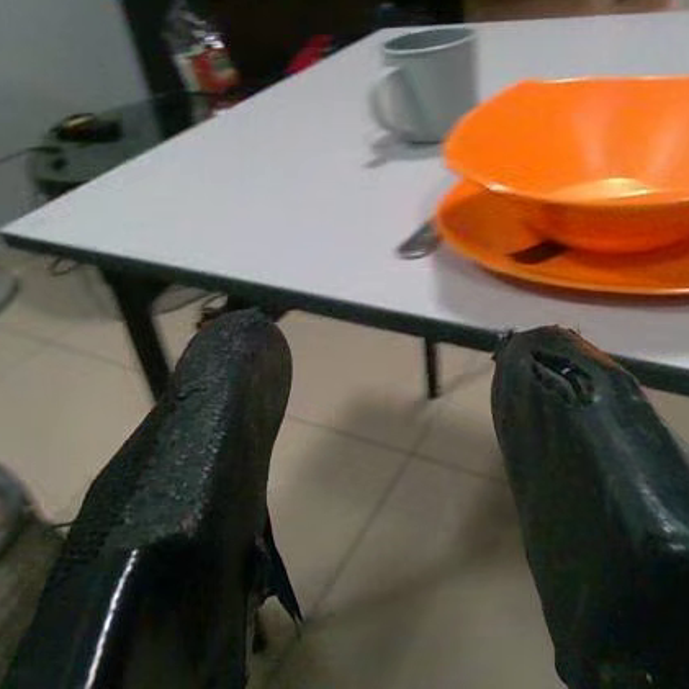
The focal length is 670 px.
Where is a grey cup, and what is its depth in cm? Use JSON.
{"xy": [424, 90], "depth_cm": 55.8}
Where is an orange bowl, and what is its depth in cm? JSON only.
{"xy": [614, 164], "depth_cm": 42.1}
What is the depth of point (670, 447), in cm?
6.5
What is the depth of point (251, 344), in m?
0.086
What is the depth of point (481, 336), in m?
0.348
